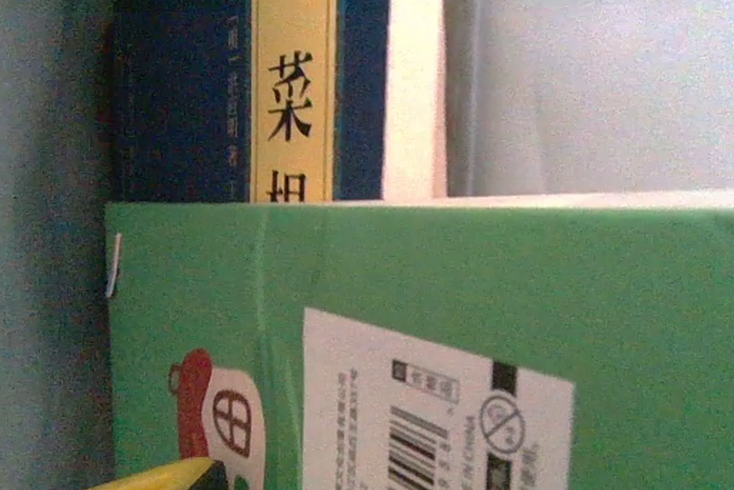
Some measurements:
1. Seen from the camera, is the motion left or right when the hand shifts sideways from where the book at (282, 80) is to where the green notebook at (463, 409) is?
right
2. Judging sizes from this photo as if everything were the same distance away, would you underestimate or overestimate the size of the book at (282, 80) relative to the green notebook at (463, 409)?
underestimate
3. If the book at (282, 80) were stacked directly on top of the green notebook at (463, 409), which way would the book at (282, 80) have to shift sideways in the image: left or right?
right
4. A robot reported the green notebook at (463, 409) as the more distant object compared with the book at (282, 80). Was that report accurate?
no
